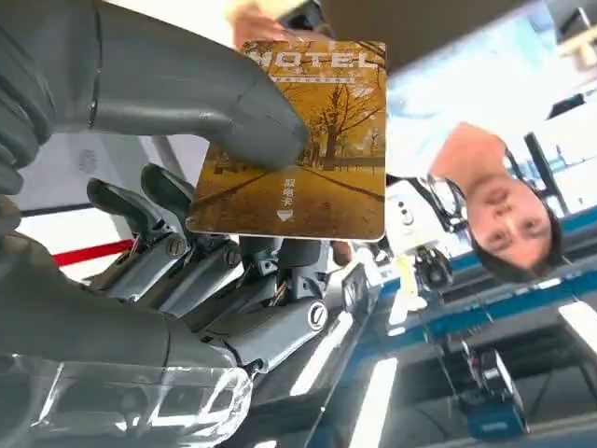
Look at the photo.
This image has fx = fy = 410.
Measured from the camera, the closer of point (468, 115) and point (497, 425) is point (468, 115).
The distance between the lens and point (226, 25) is 555 mm.
The direct distance between point (439, 120) and point (468, 115) works out to 59 mm.
The nearer to the camera, of point (439, 120) and point (405, 216), is point (439, 120).
The camera depth at point (478, 102) is 819 mm.
The distance between the lens and point (450, 149) is 874 mm.
